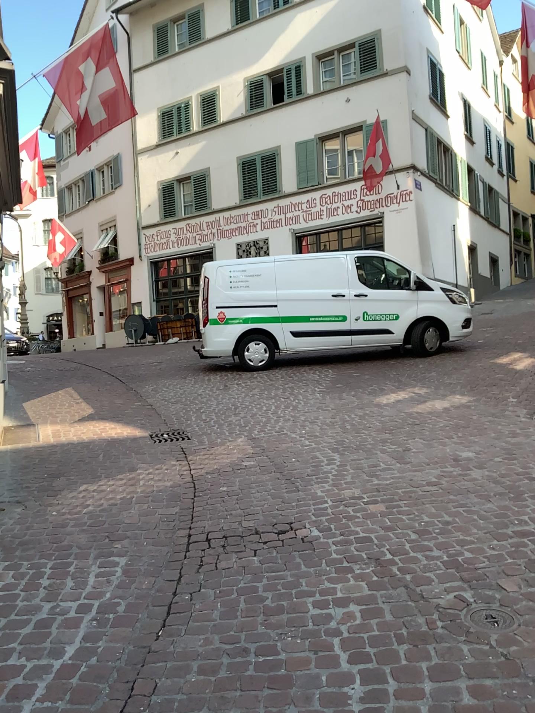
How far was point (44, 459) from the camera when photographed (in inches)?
185

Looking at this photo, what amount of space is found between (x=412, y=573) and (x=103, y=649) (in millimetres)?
1344

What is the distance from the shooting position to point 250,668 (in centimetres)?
209

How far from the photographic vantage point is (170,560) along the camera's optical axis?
301 cm

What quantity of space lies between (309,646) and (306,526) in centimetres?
111

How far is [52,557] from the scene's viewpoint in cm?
309

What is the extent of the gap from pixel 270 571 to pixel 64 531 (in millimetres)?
1320

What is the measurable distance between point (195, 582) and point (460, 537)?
133cm

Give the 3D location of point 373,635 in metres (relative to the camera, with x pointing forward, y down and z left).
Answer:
(2.22, 1.05, -0.39)

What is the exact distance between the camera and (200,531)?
10.9 feet

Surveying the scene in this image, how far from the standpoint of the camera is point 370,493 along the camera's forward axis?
3.71 metres

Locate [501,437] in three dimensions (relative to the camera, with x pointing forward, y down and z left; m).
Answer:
(4.64, 0.65, -1.83)

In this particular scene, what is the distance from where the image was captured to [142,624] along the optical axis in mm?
2445

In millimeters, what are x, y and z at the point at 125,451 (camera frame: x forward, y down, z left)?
(4965, 814, 1204)

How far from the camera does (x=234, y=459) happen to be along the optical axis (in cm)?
469

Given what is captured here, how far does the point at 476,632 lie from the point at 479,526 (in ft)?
3.19

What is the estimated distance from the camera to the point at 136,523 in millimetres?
3490
